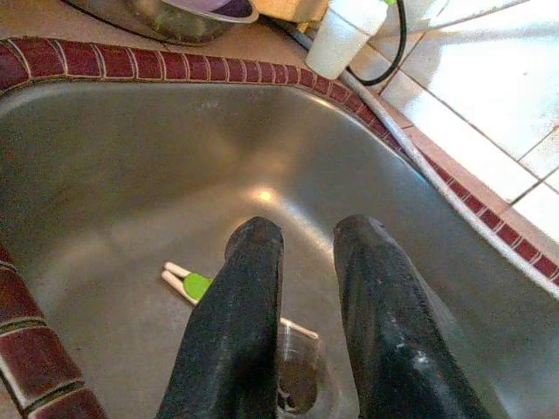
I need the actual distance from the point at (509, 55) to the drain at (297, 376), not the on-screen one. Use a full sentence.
The direct distance between the point at (509, 55) and the drain at (297, 376) works out to 14.1 in.
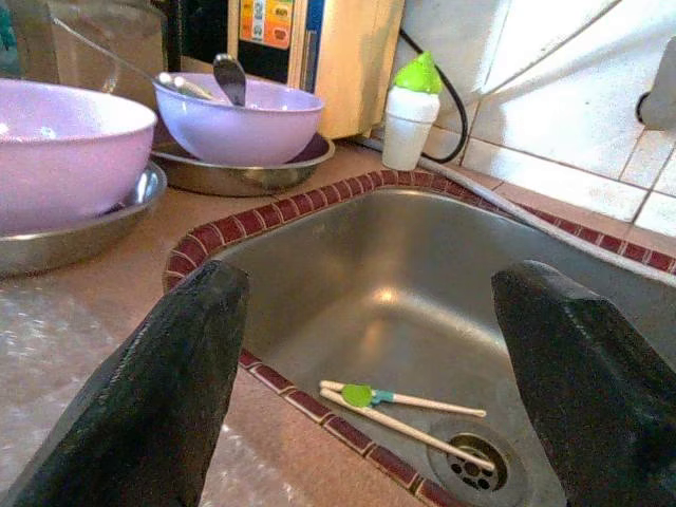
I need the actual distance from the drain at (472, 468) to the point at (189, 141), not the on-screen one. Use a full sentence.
The direct distance between the drain at (472, 468) and the point at (189, 141) works out to 13.3 in.
